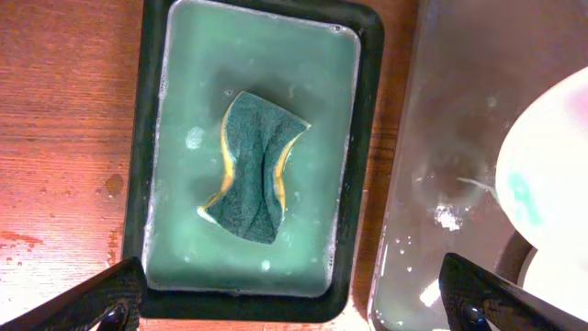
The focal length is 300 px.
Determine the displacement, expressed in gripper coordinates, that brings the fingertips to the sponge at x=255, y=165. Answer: 0.034 m left, 0.041 m down, 0.160 m forward
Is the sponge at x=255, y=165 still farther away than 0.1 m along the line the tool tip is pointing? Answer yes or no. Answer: yes
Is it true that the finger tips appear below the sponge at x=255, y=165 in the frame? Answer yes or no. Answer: yes
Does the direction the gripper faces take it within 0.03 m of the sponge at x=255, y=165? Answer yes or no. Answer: no
